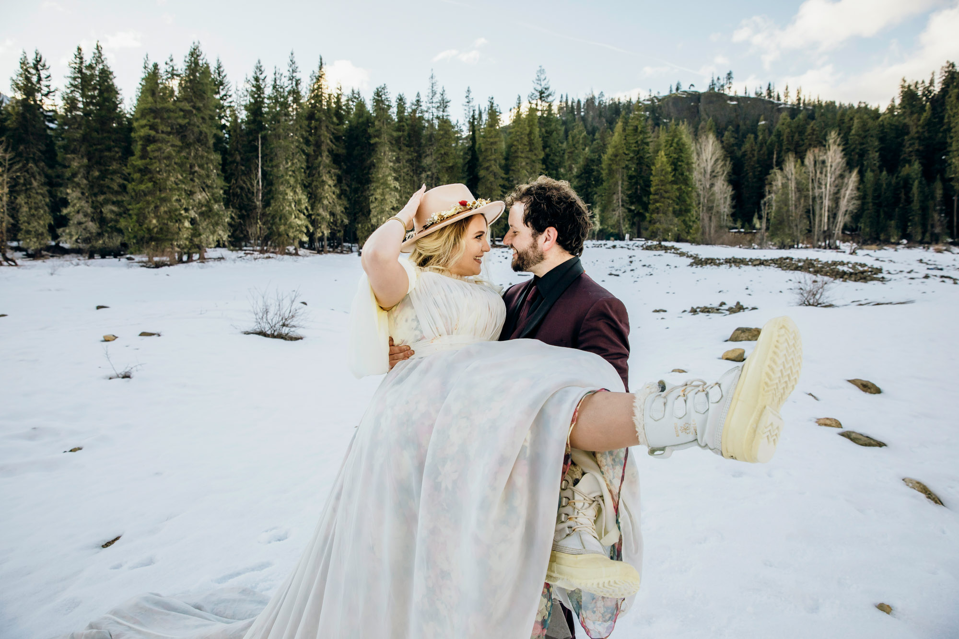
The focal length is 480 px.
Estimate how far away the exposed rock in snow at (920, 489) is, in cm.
418.8
